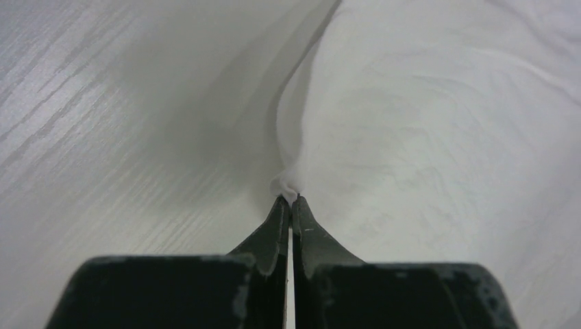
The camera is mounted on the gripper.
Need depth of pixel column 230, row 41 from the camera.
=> 146 millimetres.
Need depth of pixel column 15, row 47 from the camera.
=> 113 millimetres.
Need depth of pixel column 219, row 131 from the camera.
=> 156 millimetres.
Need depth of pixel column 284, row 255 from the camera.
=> 80 millimetres.
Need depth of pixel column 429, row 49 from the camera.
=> 204 millimetres.
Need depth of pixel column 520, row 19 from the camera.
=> 237 millimetres.
